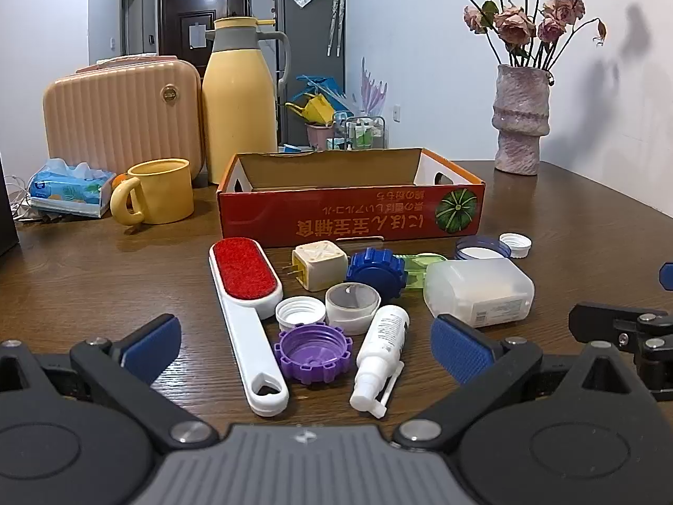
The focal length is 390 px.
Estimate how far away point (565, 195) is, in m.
0.645
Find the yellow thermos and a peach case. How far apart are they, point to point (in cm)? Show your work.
Yellow thermos: pixel (239, 102), depth ≈ 66.1 cm
Peach case: pixel (120, 113), depth ≈ 62.0 cm
Offset in the image plane ≈ 21.2 cm
Depth offset = 66.1 - 62.0 = 4.1 cm
Distance = sqrt(offset in the image plane^2 + depth offset^2) = sqrt(21.2^2 + 4.1^2) = 21.6 cm
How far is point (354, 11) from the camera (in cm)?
264.0
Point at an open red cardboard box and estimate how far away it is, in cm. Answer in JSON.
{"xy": [351, 220], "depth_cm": 45.2}
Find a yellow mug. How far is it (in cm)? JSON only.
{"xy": [159, 191], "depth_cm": 52.1}
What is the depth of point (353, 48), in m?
2.789
